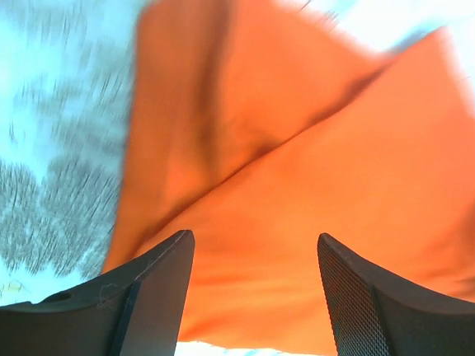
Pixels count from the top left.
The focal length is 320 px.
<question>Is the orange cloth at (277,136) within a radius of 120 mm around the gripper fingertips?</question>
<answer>yep</answer>
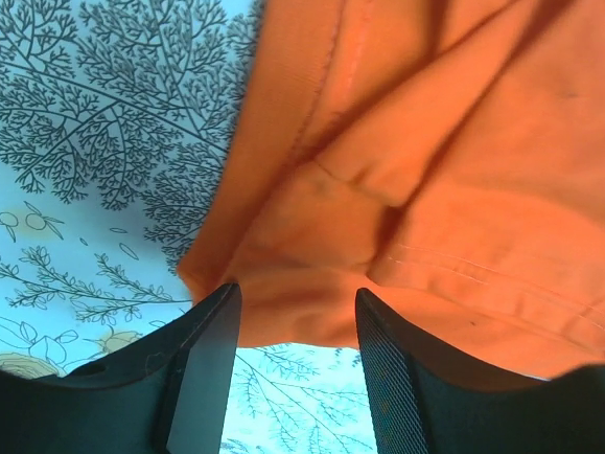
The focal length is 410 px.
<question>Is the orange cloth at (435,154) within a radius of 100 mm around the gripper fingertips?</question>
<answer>yep</answer>
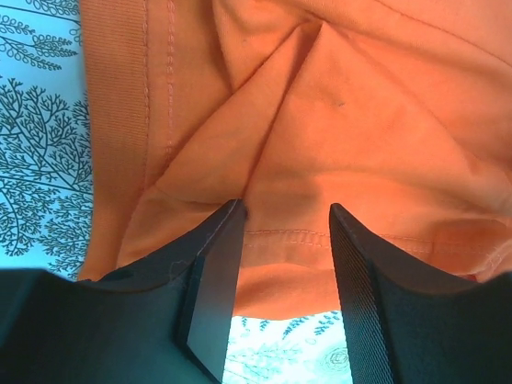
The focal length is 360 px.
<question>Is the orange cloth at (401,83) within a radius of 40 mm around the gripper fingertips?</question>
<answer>nope</answer>
